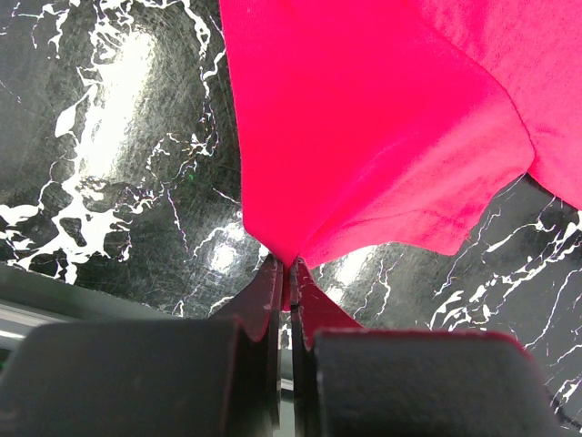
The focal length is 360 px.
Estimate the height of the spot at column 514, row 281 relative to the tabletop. about 0.0 cm
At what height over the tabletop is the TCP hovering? about 5.5 cm
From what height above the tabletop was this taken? about 18.2 cm
